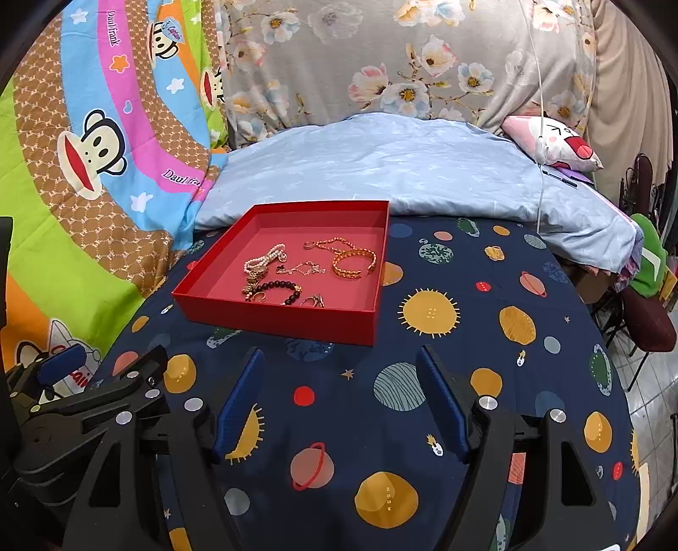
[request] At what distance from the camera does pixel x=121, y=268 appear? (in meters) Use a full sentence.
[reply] The camera sees pixel x=121, y=268 at a depth of 0.333 metres.
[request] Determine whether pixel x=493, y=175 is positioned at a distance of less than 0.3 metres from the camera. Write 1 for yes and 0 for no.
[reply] 0
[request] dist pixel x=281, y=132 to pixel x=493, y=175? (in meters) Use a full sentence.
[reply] Going straight from pixel x=281, y=132 to pixel x=493, y=175 covers 0.919 metres.
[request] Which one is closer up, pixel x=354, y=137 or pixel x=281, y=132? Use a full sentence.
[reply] Of pixel x=354, y=137 and pixel x=281, y=132, the lower depth value goes to pixel x=354, y=137.
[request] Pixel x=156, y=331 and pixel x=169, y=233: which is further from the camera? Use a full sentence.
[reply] Depth comparison of pixel x=156, y=331 and pixel x=169, y=233: the farther is pixel x=169, y=233.
